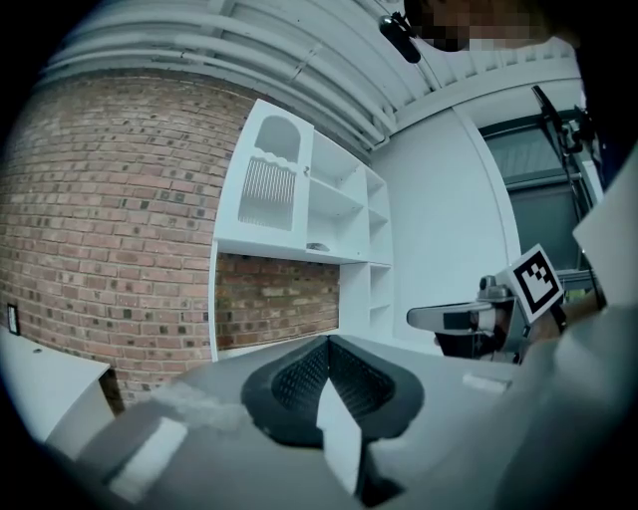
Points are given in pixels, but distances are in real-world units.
Q1. How far is it from the spot at <253, 301> over to the spot at <279, 191>? Reply in plain English.
A1. ~0.525 metres

Q2. How far is it from the spot at <360, 262> over to the spot at <382, 209>? Reply in plain English.
A2. ~0.493 metres

Q3. How far is it from the spot at <381, 314> over to the spot at <388, 320>? Reply in plain English.
A3. ~0.063 metres

Q4. What's the camera's distance to the spot at <279, 191>? Reply in plain English.
A4. That's 0.494 metres.

Q5. The spot at <381, 314> closer than 0.6 metres to the lens?
A5. no

